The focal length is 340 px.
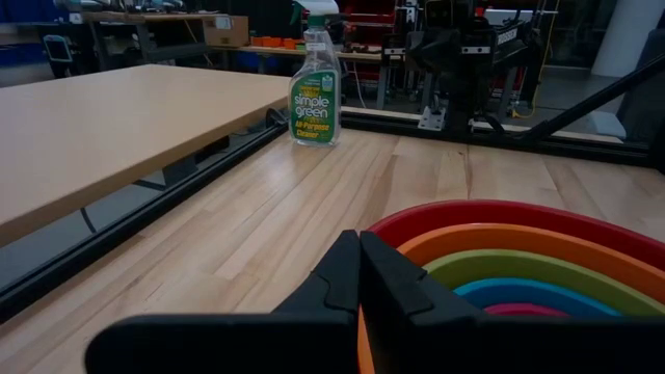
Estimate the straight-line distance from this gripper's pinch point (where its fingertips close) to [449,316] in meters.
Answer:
0.054

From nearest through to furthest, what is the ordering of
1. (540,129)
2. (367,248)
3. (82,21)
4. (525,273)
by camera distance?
(367,248)
(525,273)
(540,129)
(82,21)

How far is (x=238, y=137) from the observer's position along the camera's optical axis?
750 mm

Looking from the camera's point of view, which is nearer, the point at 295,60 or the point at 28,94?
the point at 28,94

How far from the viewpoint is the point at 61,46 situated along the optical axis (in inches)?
112.44

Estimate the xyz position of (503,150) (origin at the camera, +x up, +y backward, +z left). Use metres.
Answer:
(0.081, -0.682, -0.343)

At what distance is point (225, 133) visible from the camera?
2.219 feet

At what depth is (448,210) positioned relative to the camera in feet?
0.900

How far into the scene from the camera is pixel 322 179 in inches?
21.46

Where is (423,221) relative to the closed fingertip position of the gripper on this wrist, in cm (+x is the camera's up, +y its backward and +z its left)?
(-0.6, -15.9, -6.0)

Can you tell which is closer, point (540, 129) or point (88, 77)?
point (540, 129)

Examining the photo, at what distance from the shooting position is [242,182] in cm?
53.1

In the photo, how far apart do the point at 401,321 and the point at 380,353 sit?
0.072 ft

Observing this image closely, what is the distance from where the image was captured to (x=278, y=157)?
623 mm

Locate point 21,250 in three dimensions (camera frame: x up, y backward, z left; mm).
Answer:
(-71, -390, 367)

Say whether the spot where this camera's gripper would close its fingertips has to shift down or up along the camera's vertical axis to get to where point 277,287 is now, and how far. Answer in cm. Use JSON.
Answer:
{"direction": "down", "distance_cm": 7.8}

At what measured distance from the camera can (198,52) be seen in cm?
305.2

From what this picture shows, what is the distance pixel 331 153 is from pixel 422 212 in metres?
0.394

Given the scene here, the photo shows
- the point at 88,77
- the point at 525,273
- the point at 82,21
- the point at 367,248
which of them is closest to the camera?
the point at 367,248

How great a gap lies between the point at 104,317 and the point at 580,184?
2.211 ft

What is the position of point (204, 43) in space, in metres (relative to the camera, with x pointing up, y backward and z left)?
(1.319, -2.999, 1.176)

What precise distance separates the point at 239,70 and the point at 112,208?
10.141 ft

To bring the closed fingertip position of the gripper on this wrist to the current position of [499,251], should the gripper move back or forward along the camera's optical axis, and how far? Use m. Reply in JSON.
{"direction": "forward", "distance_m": 0.144}

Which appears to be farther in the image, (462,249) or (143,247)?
(143,247)

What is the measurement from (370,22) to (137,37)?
2169mm

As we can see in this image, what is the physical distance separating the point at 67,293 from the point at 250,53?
307.0cm

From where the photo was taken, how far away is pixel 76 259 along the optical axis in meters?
0.349
